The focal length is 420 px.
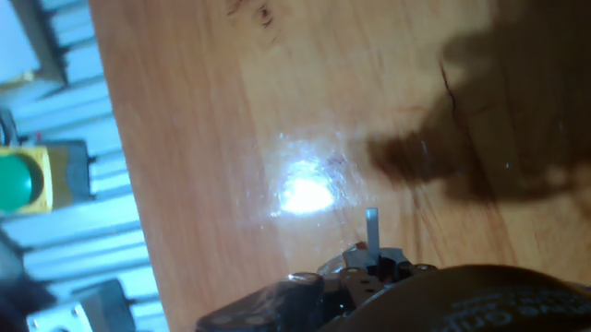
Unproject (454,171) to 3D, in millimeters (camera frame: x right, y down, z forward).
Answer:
(167, 3, 457)

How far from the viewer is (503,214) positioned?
45.4 cm

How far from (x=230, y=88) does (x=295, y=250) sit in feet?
0.663

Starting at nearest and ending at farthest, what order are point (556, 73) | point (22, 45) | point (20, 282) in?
point (556, 73)
point (22, 45)
point (20, 282)

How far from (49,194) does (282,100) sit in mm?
278

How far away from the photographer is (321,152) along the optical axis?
1.557ft

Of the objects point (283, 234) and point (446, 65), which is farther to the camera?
point (283, 234)

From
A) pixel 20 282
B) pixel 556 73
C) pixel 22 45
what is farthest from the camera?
pixel 20 282

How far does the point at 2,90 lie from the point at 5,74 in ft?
0.099

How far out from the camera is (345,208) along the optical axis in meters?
0.476

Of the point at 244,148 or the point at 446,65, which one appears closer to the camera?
the point at 446,65

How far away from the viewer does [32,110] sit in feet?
1.709

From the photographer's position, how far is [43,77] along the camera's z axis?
484 mm

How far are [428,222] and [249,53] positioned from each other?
0.278 m

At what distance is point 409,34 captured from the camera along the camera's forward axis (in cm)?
45.2

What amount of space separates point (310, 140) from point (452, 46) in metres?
0.182

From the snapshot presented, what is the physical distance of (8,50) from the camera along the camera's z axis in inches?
18.32

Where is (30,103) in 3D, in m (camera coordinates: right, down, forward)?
(-0.337, -0.081, 0.521)

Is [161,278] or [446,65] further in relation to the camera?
[161,278]

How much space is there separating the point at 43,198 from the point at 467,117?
18.54 inches

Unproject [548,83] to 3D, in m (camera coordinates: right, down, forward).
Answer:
(0.258, -0.089, 0.437)

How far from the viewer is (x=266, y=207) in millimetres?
488

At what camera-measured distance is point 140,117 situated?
1.644 ft
